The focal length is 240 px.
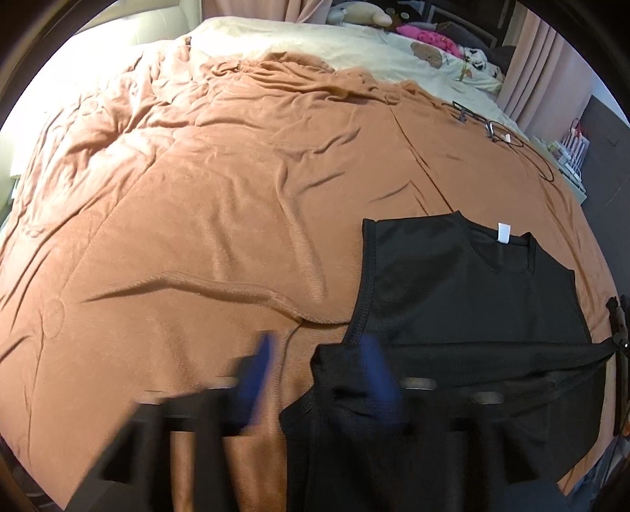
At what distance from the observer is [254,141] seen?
0.311 meters

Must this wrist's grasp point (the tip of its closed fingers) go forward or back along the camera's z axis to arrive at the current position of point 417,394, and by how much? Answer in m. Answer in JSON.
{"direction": "back", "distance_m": 0.061}

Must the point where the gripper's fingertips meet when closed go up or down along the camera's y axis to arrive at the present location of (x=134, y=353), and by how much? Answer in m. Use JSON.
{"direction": "down", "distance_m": 0.030}

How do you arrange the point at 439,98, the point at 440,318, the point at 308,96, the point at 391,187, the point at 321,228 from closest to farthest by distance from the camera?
the point at 440,318 < the point at 321,228 < the point at 391,187 < the point at 308,96 < the point at 439,98

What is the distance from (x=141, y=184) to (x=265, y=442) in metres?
0.331

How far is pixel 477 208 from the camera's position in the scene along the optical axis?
1.013ft

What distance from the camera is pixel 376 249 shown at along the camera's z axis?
0.747 ft

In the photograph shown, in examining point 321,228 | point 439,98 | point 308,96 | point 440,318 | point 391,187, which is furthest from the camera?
point 439,98

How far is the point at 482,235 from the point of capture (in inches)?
10.20

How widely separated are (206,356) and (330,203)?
0.198m

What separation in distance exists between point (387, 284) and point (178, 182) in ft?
0.896

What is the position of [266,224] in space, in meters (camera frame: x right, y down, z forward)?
(-0.049, -0.050, 0.235)

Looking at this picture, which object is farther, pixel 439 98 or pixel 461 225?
pixel 439 98

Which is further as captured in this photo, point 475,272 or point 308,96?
point 308,96

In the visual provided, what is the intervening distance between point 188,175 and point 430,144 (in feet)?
1.338

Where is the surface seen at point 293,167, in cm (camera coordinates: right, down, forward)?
(-2.7, -13.5, 28.6)

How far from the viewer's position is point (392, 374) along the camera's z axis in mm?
80

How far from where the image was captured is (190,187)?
0.827 feet

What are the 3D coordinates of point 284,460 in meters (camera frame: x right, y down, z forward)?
(-0.022, 0.130, 0.132)

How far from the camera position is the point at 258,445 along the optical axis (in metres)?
0.136

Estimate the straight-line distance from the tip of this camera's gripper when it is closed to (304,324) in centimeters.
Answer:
5.8

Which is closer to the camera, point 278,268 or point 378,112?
point 278,268

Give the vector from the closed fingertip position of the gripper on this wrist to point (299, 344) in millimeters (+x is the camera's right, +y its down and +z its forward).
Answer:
(-12, 18, 49)

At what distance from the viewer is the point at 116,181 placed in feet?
0.823

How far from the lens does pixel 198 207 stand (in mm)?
237

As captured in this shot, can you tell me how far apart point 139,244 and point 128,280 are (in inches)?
1.74

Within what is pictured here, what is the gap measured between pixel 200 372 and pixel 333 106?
1.523 ft
